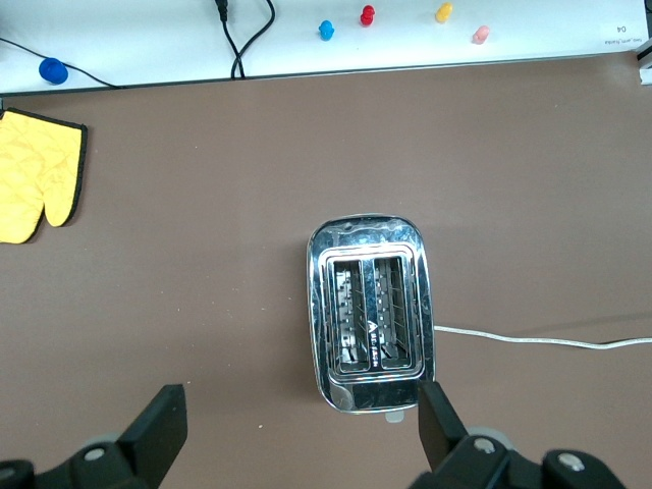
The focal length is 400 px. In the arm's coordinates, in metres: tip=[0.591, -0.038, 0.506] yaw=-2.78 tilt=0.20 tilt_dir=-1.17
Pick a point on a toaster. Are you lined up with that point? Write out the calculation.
Toaster: at (372, 311)
Going straight down, the gripper lands at: (320, 316)
Error right in the image ≈ 0.065 m
Error up in the image ≈ 0.007 m
Image right, in the arm's axes = (cos(yaw), sin(yaw)) = (cos(-2.78), sin(-2.78)) = (-0.935, -0.354)
Image up, in the arm's axes = (-sin(yaw), cos(yaw)) = (0.354, -0.935)
Move = error right × image right + error up × image up = 0.065 × (-0.935, -0.354) + 0.007 × (0.354, -0.935) = (-0.058, -0.030) m
Goal = tip + move = (0.591, -0.038) + (-0.058, -0.030) = (0.533, -0.068) m
Length of the move = √((-0.058)² + (-0.030)²) = 0.065 m
Lined up (within 0.02 m)? 0.065 ≥ 0.02, so no
